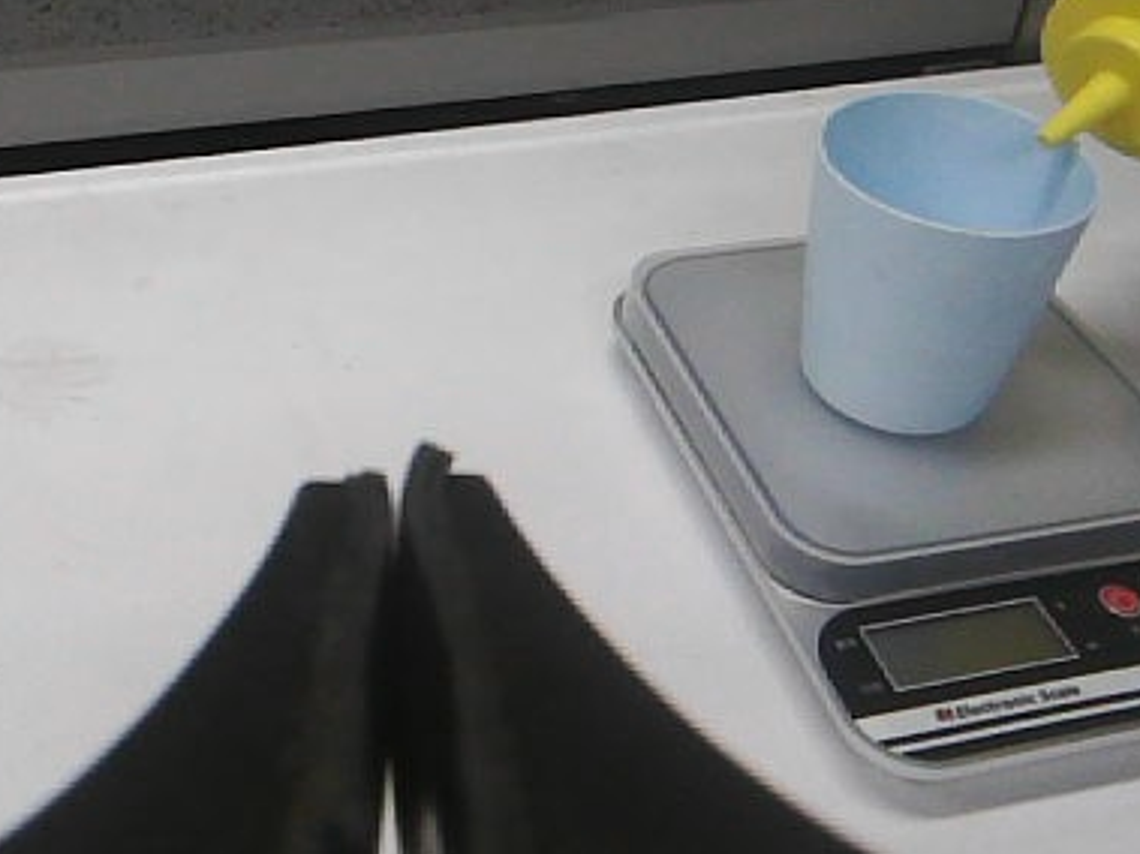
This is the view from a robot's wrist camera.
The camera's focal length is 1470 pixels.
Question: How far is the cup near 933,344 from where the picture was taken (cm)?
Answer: 41.4

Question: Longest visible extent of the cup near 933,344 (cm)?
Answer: 10.1

